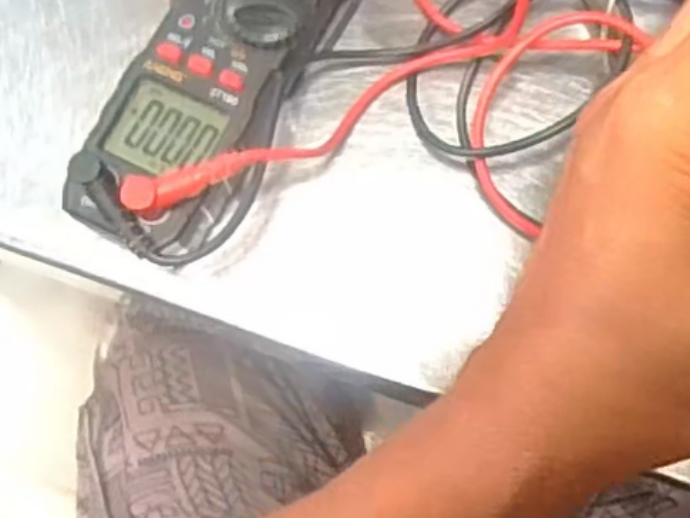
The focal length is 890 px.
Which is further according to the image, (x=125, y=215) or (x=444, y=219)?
(x=444, y=219)

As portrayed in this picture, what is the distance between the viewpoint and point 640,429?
197mm

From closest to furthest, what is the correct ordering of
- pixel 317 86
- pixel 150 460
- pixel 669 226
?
1. pixel 669 226
2. pixel 317 86
3. pixel 150 460

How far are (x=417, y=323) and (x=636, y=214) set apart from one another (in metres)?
0.143

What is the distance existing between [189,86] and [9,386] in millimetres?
899

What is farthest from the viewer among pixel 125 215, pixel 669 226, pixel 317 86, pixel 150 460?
pixel 150 460

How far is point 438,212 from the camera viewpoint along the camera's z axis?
34.6 cm

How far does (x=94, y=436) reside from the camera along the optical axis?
1.737 feet

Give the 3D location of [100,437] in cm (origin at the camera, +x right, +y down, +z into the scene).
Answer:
(-14.1, 10.2, 52.6)

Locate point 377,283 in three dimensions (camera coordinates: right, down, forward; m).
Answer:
(0.012, 0.009, 0.336)

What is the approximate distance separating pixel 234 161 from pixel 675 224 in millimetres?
136

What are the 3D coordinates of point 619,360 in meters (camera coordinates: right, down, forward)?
(0.059, 0.022, 0.193)

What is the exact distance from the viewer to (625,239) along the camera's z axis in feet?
0.645

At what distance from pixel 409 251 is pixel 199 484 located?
22.8cm

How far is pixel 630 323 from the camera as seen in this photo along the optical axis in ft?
0.634

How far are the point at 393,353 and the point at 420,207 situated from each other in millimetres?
62

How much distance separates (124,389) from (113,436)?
27mm

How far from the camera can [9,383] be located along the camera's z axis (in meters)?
1.093

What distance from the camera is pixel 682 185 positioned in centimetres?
19.3

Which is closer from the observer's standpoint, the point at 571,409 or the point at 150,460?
the point at 571,409

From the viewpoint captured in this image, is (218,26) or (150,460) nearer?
(218,26)

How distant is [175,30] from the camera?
29.3 centimetres

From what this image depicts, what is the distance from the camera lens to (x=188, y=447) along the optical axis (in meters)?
0.510
